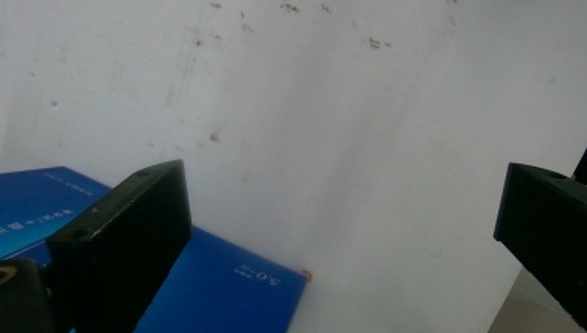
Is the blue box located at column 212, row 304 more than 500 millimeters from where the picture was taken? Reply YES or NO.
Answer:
NO
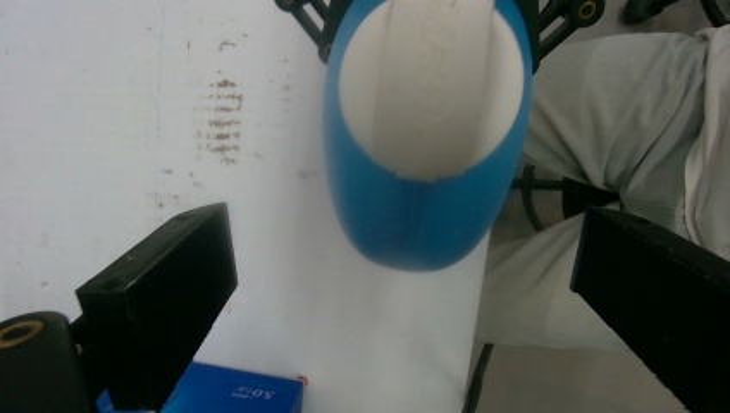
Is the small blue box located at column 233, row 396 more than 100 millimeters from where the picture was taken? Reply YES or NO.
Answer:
YES
